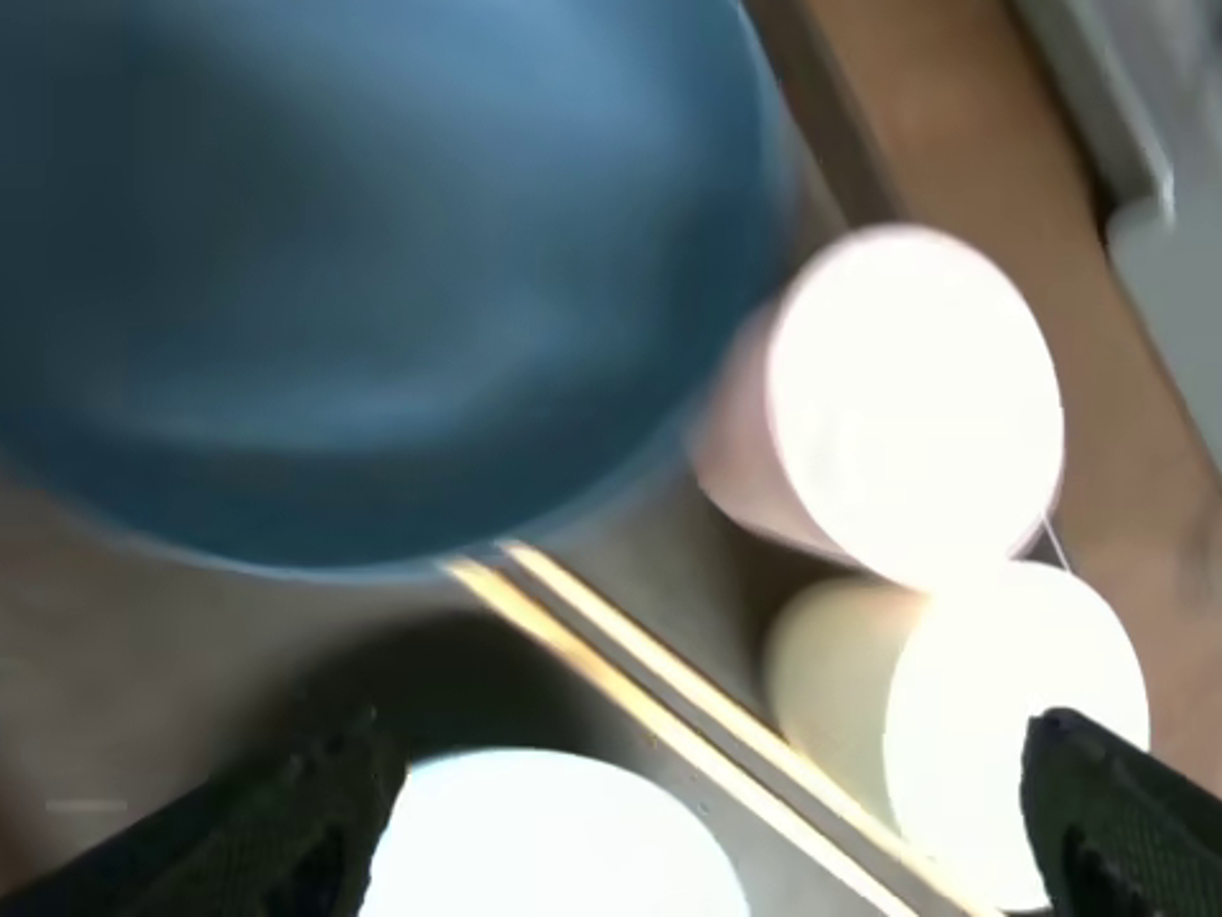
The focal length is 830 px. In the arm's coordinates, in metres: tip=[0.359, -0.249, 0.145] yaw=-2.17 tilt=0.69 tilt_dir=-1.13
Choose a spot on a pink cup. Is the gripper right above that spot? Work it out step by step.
Pink cup: at (882, 441)
Spot straight below the gripper: (496, 638)
Error right in the picture ≈ 0.066 m
Error up in the picture ≈ 0.047 m
Picture right, in the arm's axes = (cos(yaw), sin(yaw)) = (cos(-2.17), sin(-2.17)) = (-0.564, -0.826)
Picture up, in the arm's axes = (-sin(yaw), cos(yaw)) = (0.826, -0.564)
Move = error right × picture right + error up × picture up = 0.066 × (-0.564, -0.826) + 0.047 × (0.826, -0.564) = (0.002, -0.081) m
Goal = tip + move = (0.359, -0.249) + (0.002, -0.081) = (0.361, -0.330) m
Distance to move = √(0.002² + (-0.081)²) = 0.081 m
Lined up (within 0.02 m)? 0.081 ≥ 0.02, so no
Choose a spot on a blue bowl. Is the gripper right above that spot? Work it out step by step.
Blue bowl: at (332, 266)
Spot straight below the gripper: (496, 638)
Error right in the picture ≈ -0.047 m
Error up in the picture ≈ 0.100 m
Picture right, in the arm's axes = (cos(yaw), sin(yaw)) = (cos(-2.17), sin(-2.17)) = (-0.564, -0.826)
Picture up, in the arm's axes = (-sin(yaw), cos(yaw)) = (0.826, -0.564)
Move = error right × picture right + error up × picture up = -0.047 × (-0.564, -0.826) + 0.100 × (0.826, -0.564) = (0.109, -0.018) m
Goal = tip + move = (0.359, -0.249) + (0.109, -0.018) = (0.468, -0.267) m
Distance to move = √(0.109² + (-0.018)²) = 0.110 m
Lined up (within 0.02 m)? 0.110 ≥ 0.02, so no
